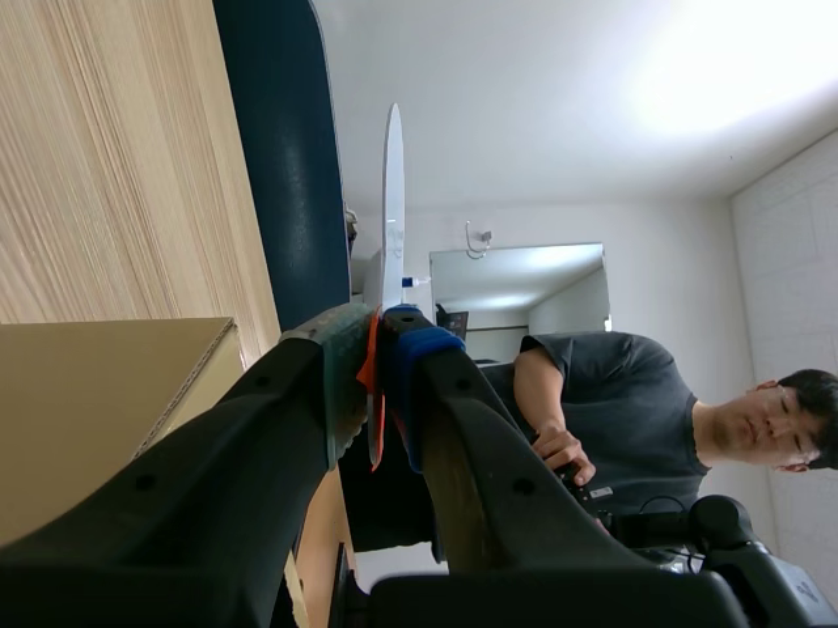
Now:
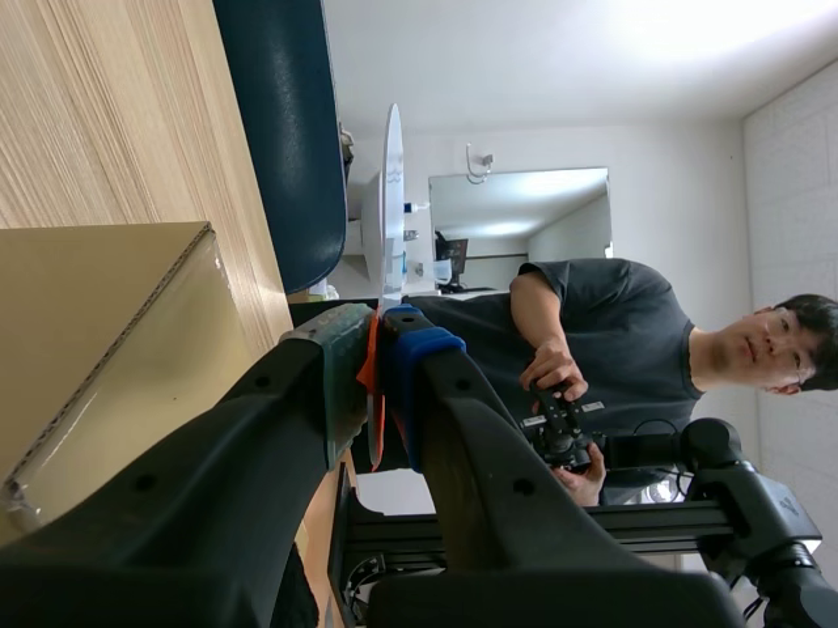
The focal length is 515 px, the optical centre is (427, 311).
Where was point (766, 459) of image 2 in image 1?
[783, 540]
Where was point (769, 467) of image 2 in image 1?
[784, 550]
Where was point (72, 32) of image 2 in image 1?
[114, 141]
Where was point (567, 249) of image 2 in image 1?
[567, 321]
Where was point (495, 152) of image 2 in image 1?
[494, 229]
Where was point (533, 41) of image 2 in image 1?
[528, 128]
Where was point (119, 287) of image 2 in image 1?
[153, 380]
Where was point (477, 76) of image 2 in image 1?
[475, 159]
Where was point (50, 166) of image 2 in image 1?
[84, 259]
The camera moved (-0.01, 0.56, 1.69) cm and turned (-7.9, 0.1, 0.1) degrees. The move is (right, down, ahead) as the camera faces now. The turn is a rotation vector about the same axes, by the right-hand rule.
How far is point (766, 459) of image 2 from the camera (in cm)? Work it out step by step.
Match in image 1: (783, 540)
Lens distortion: small
With the camera's turn undone = (783, 540) rotated by (7.9, -0.1, -0.1) degrees = (765, 459)
Disparity in x = 765 - 766 = -1 px, too small to triangulate
Depth: about 261.1 cm
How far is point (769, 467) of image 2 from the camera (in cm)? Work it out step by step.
Match in image 1: (784, 550)
Lens distortion: small
With the camera's turn undone = (784, 550) rotated by (7.9, -0.1, -0.1) degrees = (765, 468)
Disparity in x = 765 - 769 = -4 px, too small to triangulate
Depth: about 259.2 cm
